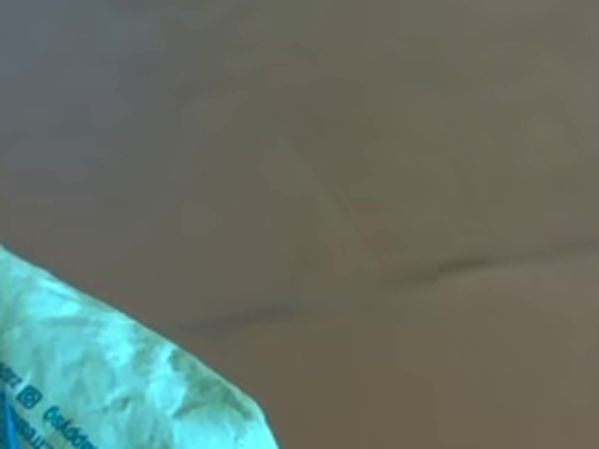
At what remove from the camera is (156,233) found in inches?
8.97

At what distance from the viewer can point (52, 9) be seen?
0.196 meters

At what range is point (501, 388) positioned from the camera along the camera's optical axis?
260 mm

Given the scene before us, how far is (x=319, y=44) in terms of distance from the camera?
0.206m

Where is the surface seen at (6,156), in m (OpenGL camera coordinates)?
(-0.075, 0.018, -0.213)

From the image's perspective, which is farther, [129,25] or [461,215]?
[461,215]

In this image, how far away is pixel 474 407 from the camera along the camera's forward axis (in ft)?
0.862

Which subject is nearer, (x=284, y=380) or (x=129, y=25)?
(x=129, y=25)

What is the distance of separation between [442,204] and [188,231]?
0.063 meters

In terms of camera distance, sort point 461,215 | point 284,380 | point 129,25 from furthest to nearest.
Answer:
1. point 284,380
2. point 461,215
3. point 129,25

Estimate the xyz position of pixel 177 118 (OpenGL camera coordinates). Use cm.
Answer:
(-3.0, 2.6, -21.2)

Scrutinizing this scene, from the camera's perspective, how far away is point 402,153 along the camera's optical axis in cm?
22.2

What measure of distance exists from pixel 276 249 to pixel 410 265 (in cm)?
3.5

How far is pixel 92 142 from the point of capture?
8.41 inches

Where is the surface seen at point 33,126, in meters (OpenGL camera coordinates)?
(-0.066, 0.025, -0.210)

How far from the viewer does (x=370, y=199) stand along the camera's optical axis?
0.227m

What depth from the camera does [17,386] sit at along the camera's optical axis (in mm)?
73

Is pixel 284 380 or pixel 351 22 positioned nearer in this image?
pixel 351 22

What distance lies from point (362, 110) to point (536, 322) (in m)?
0.078

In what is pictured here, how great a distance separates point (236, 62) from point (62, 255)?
71 mm

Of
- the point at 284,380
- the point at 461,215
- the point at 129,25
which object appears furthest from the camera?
the point at 284,380

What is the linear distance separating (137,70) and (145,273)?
58 mm

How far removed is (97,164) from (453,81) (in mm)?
87
